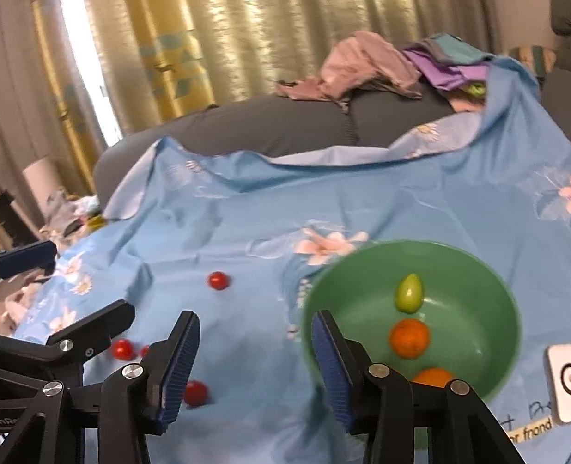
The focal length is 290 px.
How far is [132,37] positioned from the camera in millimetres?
843

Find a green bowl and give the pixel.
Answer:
(507, 305)

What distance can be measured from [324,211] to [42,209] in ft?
4.112

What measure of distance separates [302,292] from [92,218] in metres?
0.763

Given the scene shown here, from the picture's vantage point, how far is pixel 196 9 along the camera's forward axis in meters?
0.812

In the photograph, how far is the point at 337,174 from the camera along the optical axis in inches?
25.42

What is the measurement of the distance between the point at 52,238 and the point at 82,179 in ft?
1.954

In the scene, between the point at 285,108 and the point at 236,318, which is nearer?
the point at 236,318

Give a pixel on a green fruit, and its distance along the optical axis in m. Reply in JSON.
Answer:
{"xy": [409, 292], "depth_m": 0.286}

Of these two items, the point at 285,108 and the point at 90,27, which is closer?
the point at 285,108

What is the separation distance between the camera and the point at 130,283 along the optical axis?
1.320 ft

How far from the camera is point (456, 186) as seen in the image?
50.9cm

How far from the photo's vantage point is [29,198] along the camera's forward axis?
3.587ft

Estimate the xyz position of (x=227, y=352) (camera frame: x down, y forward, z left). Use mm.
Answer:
(141, 306, 66)

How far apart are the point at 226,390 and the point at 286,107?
62.7cm

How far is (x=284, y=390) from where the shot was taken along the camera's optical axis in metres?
0.235

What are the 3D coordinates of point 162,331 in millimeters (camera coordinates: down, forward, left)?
(136, 348, 167)

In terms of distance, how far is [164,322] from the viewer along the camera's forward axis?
1.187 ft

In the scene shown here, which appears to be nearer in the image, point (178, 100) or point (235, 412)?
point (235, 412)
